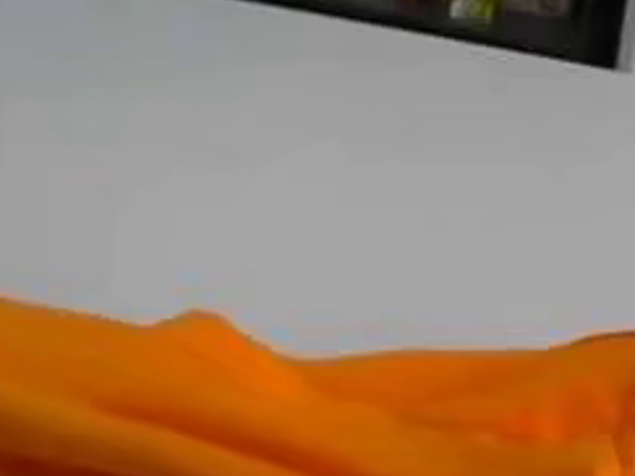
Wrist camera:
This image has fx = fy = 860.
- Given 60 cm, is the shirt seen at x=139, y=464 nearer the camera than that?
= yes
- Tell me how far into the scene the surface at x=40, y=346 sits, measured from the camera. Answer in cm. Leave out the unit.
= 33.9
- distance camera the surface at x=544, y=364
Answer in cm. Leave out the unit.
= 29.9
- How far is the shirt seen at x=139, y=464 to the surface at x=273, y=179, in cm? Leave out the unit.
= 22.5
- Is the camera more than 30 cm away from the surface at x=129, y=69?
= yes
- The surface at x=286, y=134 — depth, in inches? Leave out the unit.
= 20.6
